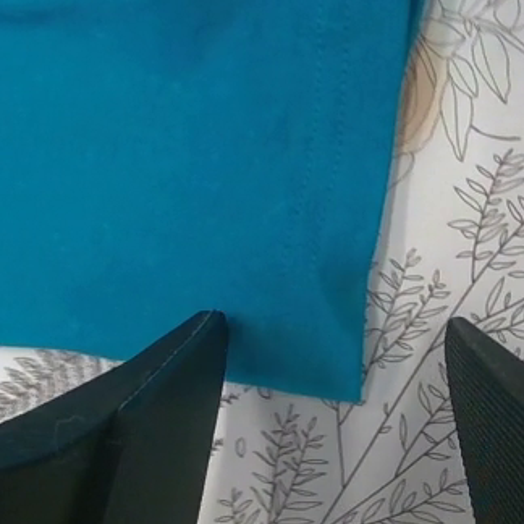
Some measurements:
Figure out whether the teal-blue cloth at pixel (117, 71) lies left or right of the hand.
Left
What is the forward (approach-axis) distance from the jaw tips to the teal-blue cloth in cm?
5.4 cm
